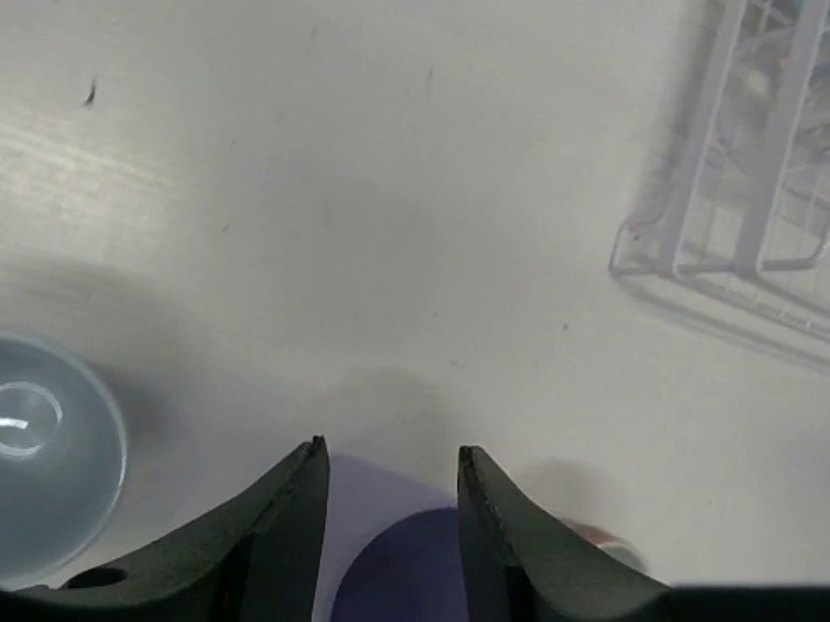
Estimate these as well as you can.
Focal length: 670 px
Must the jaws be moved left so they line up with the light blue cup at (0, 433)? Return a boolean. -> true
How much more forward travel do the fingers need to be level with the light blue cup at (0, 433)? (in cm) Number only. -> 7.7
